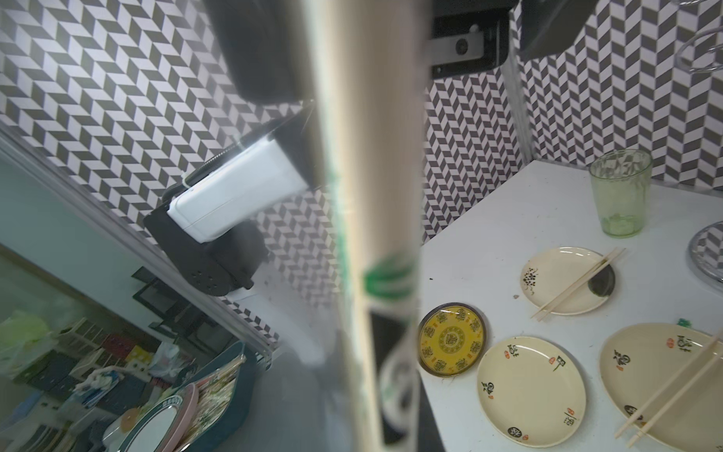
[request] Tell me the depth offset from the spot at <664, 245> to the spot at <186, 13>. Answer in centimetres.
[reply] Around 11.3 centimeters deeper.
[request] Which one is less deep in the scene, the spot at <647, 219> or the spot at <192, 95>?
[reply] the spot at <647, 219>
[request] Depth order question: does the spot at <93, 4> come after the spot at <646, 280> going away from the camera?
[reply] Yes.
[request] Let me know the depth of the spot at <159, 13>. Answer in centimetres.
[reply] 51.9 centimeters or so.
